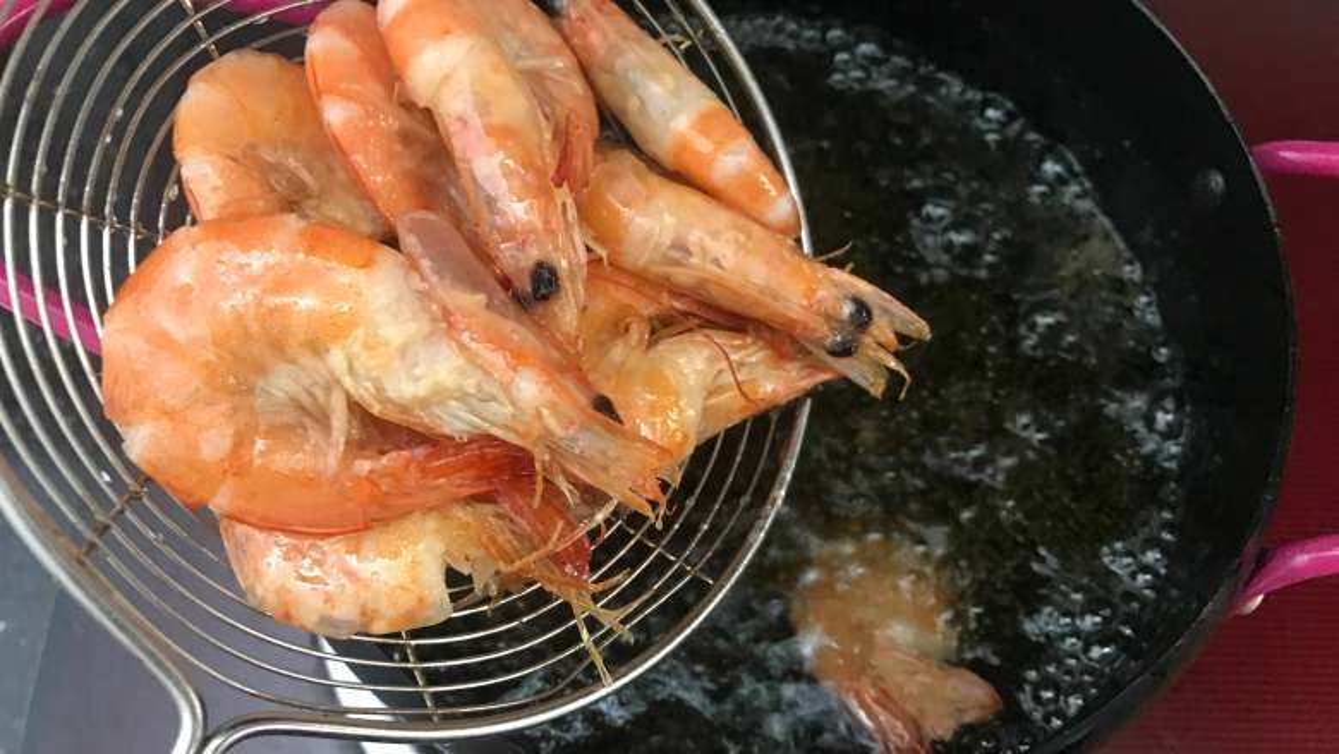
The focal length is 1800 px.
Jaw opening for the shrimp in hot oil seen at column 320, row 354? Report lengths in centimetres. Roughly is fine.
5
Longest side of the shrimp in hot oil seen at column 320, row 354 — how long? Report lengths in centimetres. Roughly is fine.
10
